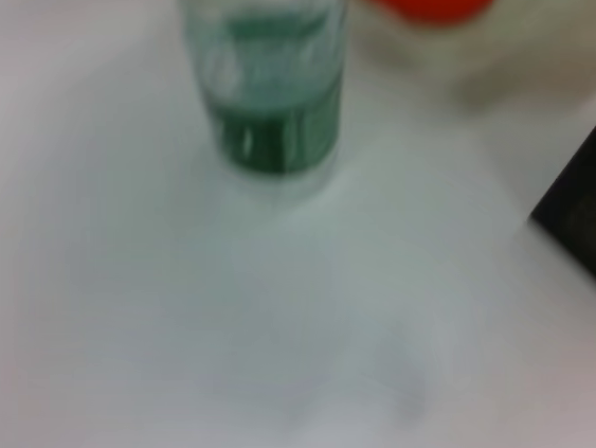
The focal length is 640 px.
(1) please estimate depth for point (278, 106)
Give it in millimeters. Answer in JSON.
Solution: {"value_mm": 238}
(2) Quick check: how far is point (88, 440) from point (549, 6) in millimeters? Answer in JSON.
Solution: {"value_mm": 322}
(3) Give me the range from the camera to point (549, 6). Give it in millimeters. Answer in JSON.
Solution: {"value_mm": 359}
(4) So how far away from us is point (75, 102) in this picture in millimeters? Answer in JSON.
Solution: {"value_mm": 345}
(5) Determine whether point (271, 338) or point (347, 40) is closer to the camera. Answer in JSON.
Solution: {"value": "point (271, 338)"}
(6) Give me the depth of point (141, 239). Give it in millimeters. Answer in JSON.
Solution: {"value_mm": 308}
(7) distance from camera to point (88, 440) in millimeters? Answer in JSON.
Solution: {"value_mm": 268}
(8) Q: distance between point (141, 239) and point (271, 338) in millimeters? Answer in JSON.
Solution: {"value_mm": 80}
